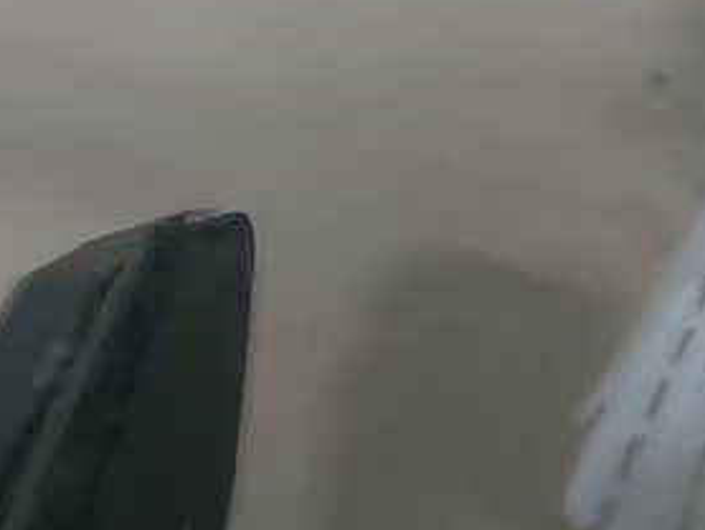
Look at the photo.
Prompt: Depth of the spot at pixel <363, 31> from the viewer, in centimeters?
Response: about 14.4 centimeters

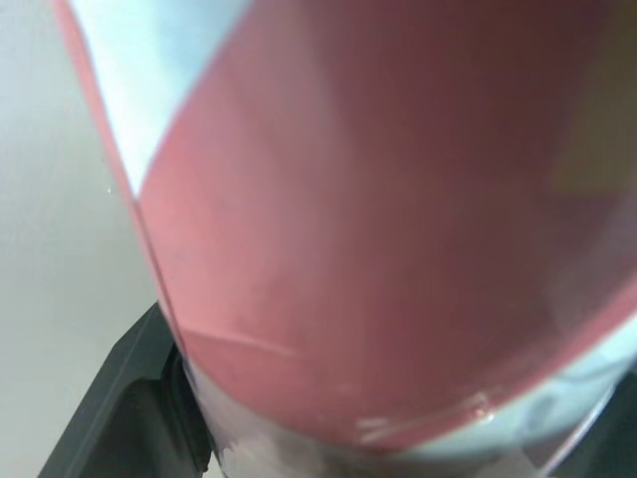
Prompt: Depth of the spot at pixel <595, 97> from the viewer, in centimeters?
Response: about 8.2 centimeters

